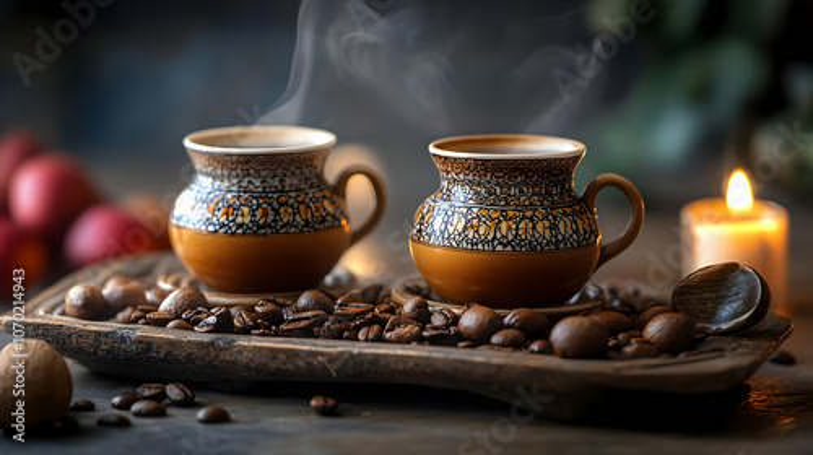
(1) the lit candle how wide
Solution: ~5.5cm
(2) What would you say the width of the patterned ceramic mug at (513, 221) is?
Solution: ~9.6cm
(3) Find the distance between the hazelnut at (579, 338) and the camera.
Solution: ~56.8cm
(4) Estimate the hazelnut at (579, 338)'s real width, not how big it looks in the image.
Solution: ~2.2cm
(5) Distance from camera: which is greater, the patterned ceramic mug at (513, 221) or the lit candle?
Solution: the lit candle
